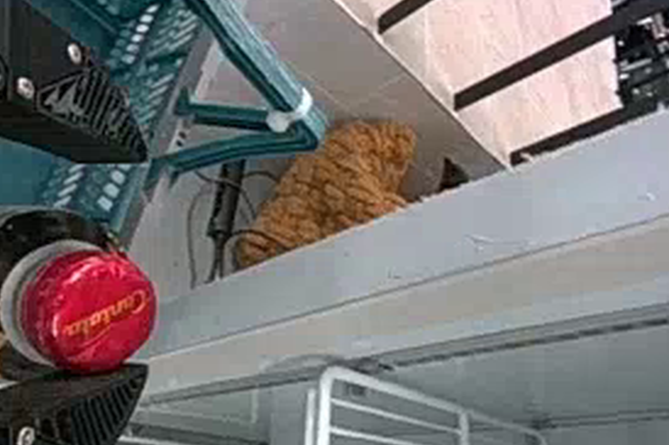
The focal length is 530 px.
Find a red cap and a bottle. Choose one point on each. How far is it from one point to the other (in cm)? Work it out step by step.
Red cap: pixel (89, 297), depth ≈ 14.6 cm
Bottle: pixel (18, 279), depth ≈ 14.4 cm
Gap in the image plane ≈ 1.9 cm
Depth gap = 14.6 - 14.4 = 0.2 cm
Total distance = sqrt(gap in the image plane^2 + depth gap^2) = sqrt(1.9^2 + 0.2^2) = 1.9 cm
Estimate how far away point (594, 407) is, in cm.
44.1
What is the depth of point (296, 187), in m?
1.182
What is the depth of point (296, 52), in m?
1.066
